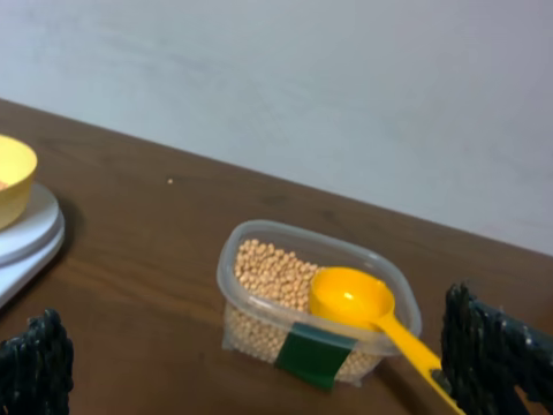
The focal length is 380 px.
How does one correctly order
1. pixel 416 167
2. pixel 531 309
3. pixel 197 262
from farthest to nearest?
1. pixel 416 167
2. pixel 531 309
3. pixel 197 262

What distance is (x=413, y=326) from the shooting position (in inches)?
11.12

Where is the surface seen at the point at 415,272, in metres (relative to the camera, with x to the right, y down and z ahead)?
(0.177, 0.084, 0.497)

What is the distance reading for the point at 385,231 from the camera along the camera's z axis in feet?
1.879

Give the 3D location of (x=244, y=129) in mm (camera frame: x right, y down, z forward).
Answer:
(-52, -125, 596)

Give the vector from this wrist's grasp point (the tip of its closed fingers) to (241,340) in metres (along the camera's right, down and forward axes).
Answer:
(-0.019, 0.069, 0.194)

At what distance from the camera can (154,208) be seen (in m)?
0.447

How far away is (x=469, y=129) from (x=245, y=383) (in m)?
0.496

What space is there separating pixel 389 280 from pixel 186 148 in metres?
0.408

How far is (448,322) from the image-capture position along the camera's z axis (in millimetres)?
90

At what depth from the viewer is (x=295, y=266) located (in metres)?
0.346

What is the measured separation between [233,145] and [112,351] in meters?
0.402

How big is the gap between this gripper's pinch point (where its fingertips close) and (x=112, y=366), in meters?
0.213

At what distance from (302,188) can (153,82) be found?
29.0 cm

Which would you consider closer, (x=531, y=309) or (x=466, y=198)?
(x=531, y=309)

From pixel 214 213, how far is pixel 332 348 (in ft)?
0.836

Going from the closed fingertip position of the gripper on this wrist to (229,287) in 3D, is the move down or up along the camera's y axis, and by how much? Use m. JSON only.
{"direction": "down", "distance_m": 0.023}

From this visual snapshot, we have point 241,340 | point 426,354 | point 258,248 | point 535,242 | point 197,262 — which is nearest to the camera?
point 426,354

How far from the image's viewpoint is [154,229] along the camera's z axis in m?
0.408

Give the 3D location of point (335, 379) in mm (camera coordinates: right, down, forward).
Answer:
(46, 135, 298)

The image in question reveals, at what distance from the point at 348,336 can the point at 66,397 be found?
7.87 inches

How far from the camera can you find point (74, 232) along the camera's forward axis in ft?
1.194

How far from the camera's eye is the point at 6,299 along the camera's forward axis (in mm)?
260

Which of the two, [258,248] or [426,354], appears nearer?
[426,354]

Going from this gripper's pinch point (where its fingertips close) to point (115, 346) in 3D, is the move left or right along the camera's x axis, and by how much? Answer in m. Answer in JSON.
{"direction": "left", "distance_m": 0.113}

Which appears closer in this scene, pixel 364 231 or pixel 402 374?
pixel 402 374

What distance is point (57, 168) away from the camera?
0.455m
